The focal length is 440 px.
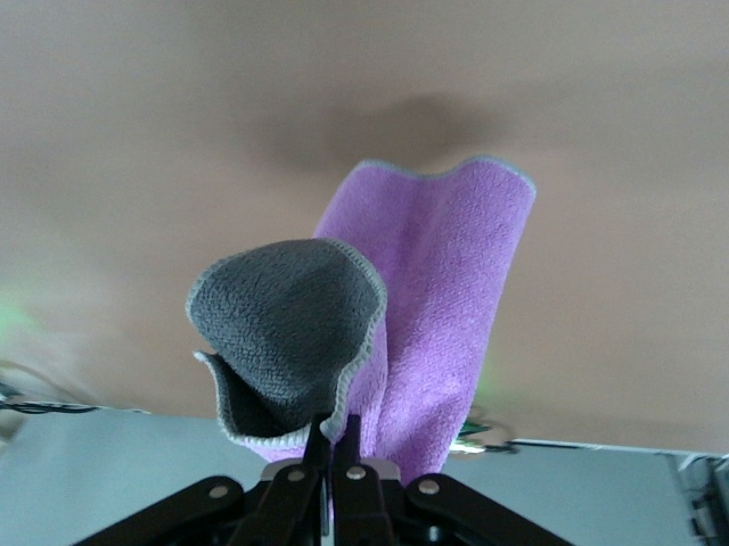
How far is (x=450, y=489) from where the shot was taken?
10.7 cm

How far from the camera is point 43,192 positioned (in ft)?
1.622

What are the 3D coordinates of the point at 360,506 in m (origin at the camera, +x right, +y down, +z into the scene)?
(-0.002, 0.052, 0.099)

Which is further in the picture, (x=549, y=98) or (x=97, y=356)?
(x=97, y=356)

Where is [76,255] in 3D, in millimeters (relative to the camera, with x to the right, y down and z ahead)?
(-382, -26, 575)

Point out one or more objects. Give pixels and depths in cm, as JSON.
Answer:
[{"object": "towel", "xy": [440, 273], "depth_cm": 20.5}]

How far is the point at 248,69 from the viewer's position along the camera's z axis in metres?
0.345

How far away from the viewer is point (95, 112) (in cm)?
40.0

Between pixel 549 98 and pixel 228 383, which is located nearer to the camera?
pixel 228 383

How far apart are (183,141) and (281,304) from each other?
289 millimetres

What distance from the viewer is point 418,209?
230 millimetres

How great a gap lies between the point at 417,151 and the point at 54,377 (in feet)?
3.215

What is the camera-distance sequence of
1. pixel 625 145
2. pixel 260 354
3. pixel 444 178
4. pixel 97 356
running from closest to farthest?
1. pixel 260 354
2. pixel 444 178
3. pixel 625 145
4. pixel 97 356

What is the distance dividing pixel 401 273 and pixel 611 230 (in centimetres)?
28.0

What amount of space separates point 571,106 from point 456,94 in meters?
0.085

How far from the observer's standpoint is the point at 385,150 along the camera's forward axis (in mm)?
380

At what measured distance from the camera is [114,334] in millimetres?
734

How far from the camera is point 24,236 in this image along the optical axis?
22.11 inches
